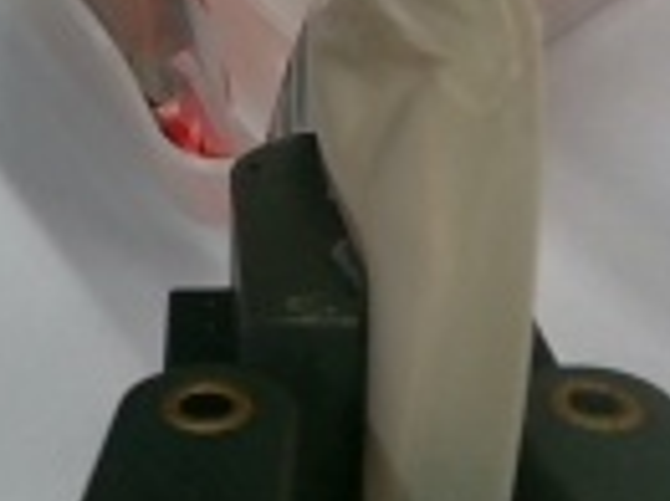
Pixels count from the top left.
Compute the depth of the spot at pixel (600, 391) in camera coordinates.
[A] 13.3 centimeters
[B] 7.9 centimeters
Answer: [B]
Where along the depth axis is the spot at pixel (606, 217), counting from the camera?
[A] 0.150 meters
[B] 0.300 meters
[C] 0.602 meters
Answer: [B]
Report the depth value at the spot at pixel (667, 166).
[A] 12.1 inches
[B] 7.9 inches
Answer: [A]
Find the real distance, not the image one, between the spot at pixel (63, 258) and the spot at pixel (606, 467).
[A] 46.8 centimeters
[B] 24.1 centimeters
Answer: [B]
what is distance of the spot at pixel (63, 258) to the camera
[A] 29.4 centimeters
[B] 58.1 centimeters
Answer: [A]
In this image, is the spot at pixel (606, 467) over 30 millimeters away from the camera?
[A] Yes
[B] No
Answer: [A]
